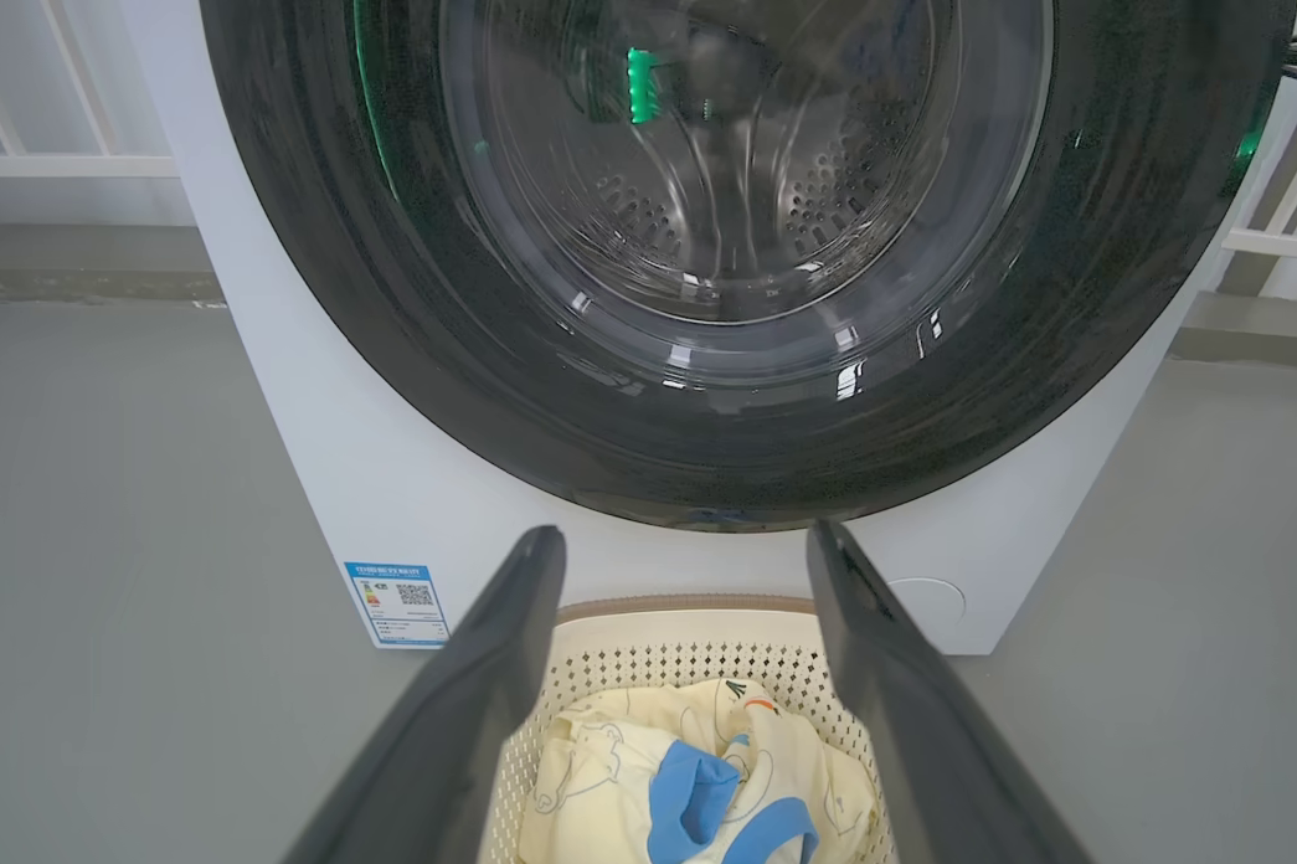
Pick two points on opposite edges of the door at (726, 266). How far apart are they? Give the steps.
True size ~ 44.7 cm
Opposite edges: (296, 266), (1194, 266)
Size in pixels = 1194 - 296 = 898 px
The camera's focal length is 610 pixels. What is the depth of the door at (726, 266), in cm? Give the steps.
Distance from the camera = focal length * true size / size in pixels = 610 * 44.7 / 898 = 30.4 cm
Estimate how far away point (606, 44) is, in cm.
30.7
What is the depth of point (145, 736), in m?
0.472
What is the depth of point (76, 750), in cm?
45.7
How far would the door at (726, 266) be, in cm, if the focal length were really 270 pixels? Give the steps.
Distance from the camera = focal length * true size / size in pixels = 270 * 44.7 / 898 = 13.4 cm
